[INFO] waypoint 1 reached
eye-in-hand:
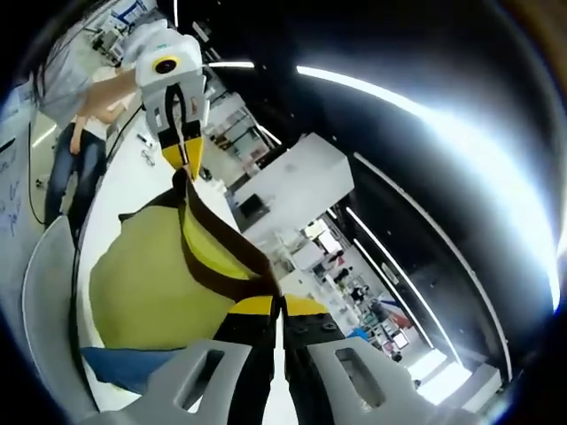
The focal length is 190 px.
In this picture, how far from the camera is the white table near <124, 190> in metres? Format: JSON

{"value_m": 0.6}

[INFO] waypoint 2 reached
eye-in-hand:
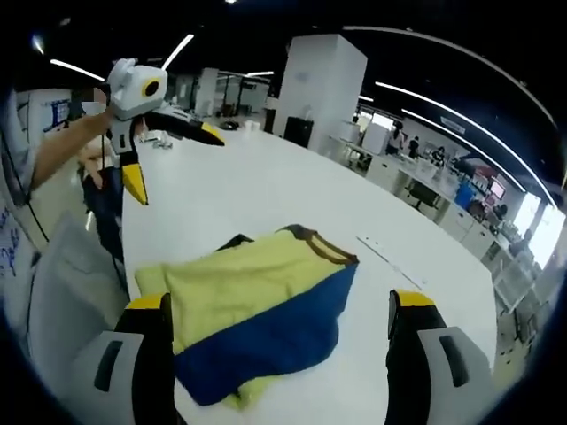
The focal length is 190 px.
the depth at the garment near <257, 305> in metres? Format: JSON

{"value_m": 0.3}

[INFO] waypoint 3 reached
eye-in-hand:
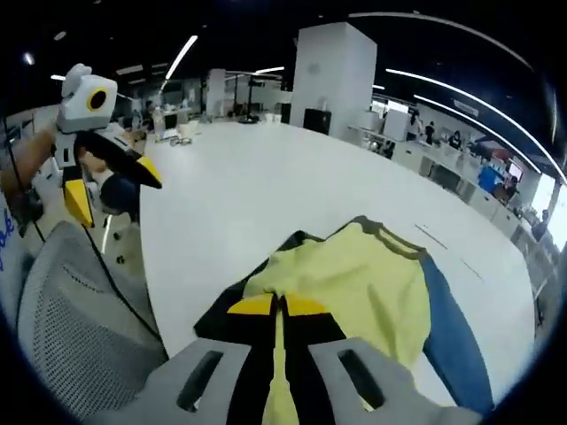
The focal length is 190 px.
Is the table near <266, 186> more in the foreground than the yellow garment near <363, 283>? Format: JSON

{"value": false}

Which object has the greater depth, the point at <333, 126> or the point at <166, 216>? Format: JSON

{"value": "point at <333, 126>"}

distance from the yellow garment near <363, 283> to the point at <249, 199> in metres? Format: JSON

{"value_m": 0.3}

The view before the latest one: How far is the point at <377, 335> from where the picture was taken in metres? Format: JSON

{"value_m": 0.3}

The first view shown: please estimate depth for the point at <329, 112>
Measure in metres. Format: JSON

{"value_m": 2.8}

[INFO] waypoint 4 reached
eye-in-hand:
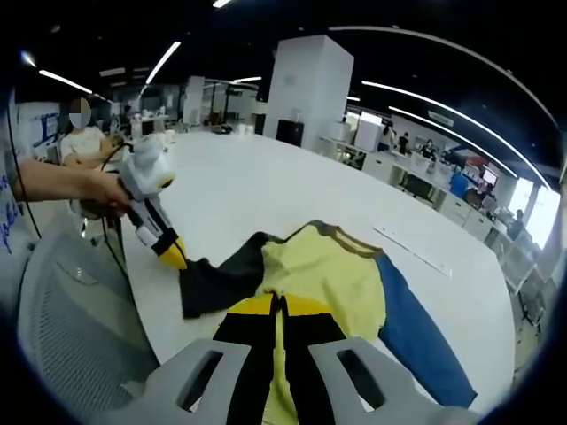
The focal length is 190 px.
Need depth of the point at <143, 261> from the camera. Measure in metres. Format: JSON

{"value_m": 0.3}

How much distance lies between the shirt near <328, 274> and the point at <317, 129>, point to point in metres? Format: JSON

{"value_m": 2.9}

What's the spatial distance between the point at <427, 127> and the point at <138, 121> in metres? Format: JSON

{"value_m": 6.9}

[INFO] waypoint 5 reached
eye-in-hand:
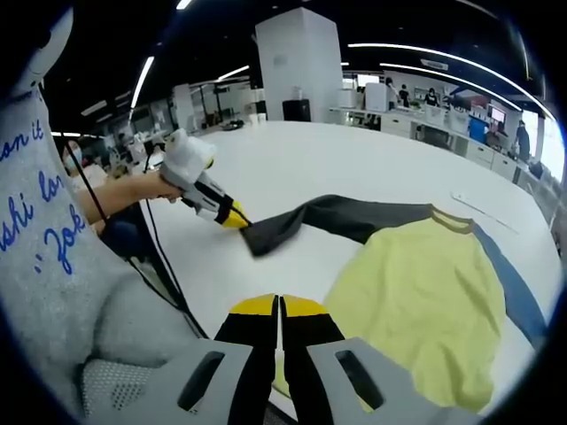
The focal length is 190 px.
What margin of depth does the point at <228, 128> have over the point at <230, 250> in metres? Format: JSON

{"value_m": 1.0}

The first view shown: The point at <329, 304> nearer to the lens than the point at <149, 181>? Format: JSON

{"value": false}

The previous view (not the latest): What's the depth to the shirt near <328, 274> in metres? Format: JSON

{"value_m": 0.3}

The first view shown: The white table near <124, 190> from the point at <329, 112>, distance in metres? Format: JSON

{"value_m": 3.2}

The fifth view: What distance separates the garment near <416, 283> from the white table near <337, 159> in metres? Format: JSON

{"value_m": 0.5}

